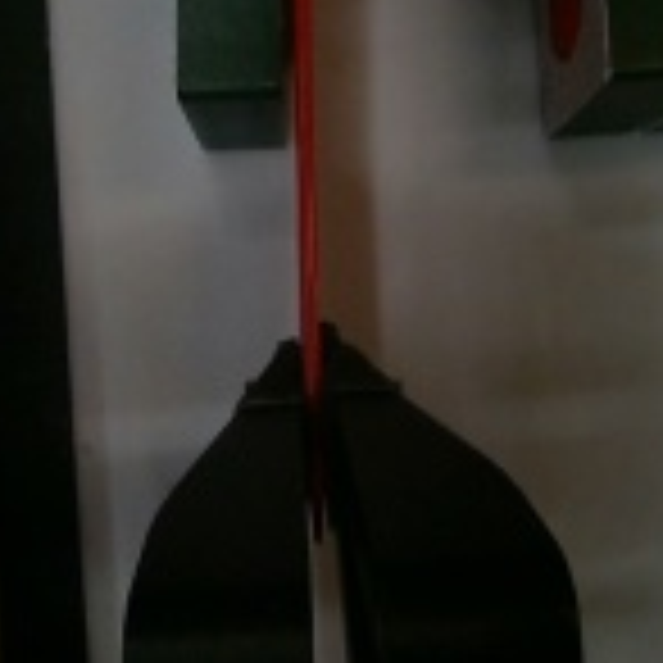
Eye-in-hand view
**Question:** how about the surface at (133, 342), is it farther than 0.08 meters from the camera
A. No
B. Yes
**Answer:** B.

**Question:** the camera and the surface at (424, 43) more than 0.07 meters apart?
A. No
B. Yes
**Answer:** B.

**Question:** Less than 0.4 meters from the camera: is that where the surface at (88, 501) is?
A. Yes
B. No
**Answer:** A.

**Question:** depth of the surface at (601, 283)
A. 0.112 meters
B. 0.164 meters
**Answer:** B.

